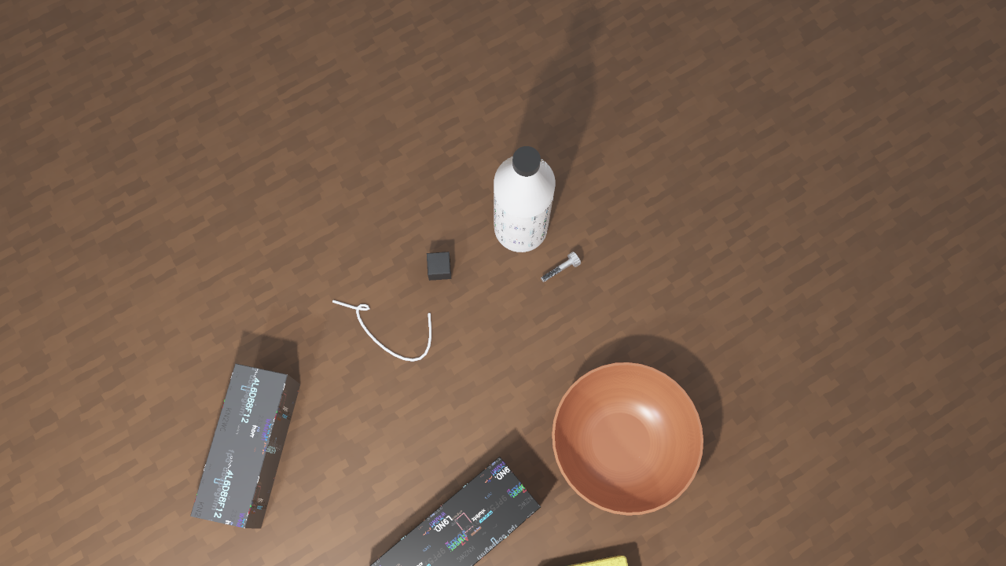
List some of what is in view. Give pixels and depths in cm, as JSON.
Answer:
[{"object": "bolt", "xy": [563, 266], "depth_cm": 112.8}, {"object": "block", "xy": [438, 266], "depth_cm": 111.0}]

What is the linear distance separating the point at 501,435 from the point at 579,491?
0.126 m

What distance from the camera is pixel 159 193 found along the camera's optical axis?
116.4 centimetres

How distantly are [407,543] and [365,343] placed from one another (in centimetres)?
25.8

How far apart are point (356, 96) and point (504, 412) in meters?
0.472

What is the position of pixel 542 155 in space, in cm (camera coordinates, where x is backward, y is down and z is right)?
(-118.3, -17.0, 5.3)

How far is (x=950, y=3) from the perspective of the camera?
125.1 centimetres

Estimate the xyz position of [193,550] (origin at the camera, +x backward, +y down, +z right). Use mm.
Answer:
(-1043, 315, -364)

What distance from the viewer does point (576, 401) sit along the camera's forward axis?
106.3 centimetres

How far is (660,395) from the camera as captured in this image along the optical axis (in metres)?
1.068

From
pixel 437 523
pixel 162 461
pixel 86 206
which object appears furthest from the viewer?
pixel 86 206

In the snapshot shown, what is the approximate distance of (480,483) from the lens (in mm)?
1001

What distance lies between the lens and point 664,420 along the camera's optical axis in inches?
42.30

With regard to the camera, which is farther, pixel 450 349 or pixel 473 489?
pixel 450 349

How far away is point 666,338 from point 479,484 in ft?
0.995

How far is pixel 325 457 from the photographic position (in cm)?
107.4

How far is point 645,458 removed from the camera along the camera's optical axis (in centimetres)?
107.2

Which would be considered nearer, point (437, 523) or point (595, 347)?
point (437, 523)
